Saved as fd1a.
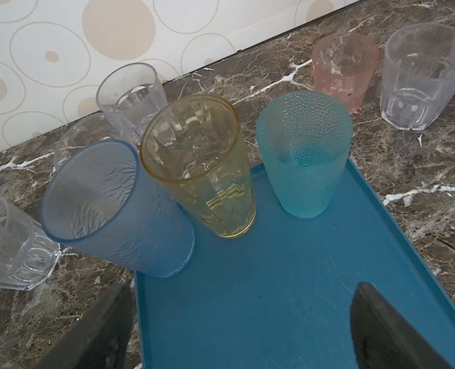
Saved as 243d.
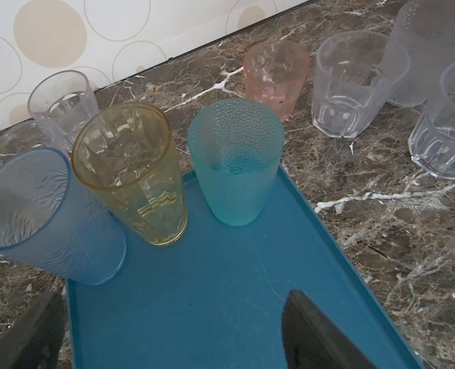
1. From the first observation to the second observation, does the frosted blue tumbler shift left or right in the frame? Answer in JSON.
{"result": "left"}
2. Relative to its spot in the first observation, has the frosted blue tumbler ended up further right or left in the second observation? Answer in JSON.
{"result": "left"}
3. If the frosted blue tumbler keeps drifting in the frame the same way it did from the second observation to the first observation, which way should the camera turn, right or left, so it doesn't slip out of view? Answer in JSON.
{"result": "right"}
